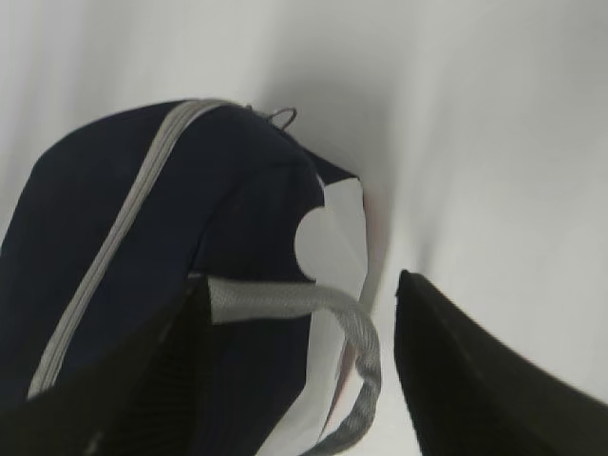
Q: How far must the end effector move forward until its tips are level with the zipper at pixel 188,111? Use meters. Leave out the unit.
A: 0.110
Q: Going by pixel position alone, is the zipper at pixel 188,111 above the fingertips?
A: yes
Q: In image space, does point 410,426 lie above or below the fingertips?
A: below
